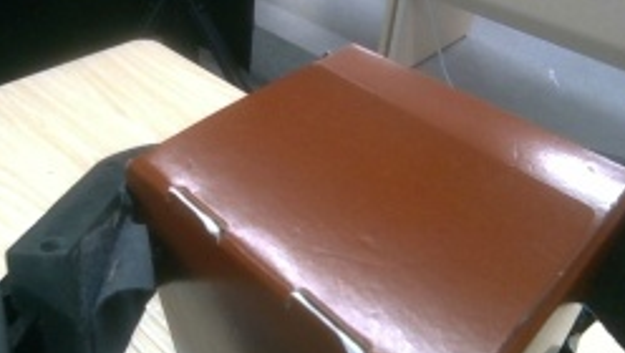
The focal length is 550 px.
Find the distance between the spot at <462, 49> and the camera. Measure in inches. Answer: I'd estimate 79.7 in.
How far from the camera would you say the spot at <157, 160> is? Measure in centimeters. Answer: Maybe 7.9 cm.
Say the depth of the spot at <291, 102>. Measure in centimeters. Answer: I'd estimate 8.8 cm.
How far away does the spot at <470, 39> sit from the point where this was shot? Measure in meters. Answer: Roughly 2.078 m from the viewpoint.
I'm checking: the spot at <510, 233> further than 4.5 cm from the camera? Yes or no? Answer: Yes.
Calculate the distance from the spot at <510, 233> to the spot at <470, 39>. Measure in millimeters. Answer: Around 2157 mm.
